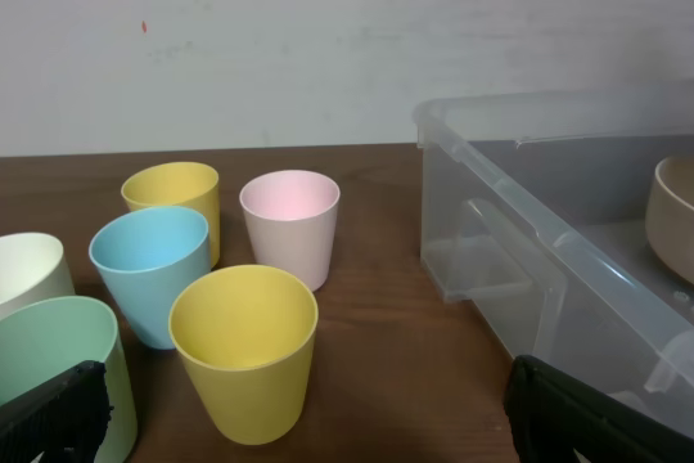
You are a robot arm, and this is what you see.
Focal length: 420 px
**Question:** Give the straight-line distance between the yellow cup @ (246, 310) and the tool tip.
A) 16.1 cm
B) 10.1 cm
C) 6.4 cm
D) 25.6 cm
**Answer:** A) 16.1 cm

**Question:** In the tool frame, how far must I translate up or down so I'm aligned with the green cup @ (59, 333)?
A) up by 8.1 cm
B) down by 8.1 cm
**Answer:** B) down by 8.1 cm

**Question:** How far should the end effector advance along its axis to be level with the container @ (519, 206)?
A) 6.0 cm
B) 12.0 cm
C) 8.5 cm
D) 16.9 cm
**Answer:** B) 12.0 cm

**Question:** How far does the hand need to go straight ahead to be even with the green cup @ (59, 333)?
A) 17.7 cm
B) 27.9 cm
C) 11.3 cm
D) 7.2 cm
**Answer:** C) 11.3 cm

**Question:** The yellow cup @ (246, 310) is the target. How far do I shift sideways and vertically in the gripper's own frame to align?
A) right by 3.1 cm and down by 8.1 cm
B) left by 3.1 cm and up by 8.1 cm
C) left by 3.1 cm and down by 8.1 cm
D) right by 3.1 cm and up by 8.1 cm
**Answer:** C) left by 3.1 cm and down by 8.1 cm

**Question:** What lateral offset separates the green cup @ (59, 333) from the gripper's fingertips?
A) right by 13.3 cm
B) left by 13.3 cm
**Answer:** B) left by 13.3 cm

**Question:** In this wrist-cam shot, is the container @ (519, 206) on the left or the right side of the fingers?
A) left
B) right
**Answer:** B) right

